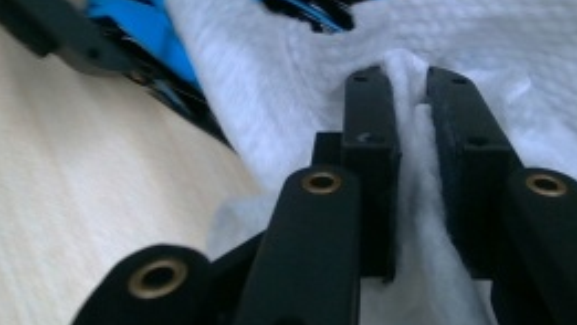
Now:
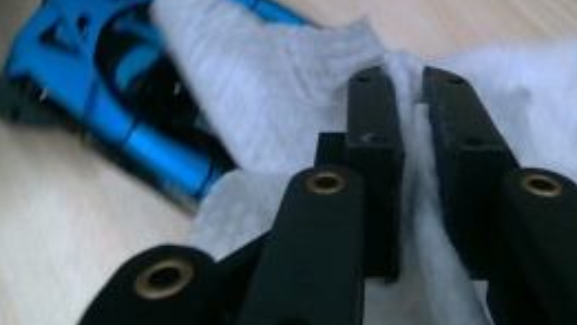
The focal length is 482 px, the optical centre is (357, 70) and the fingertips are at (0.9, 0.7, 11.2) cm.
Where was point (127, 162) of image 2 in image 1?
[191, 110]
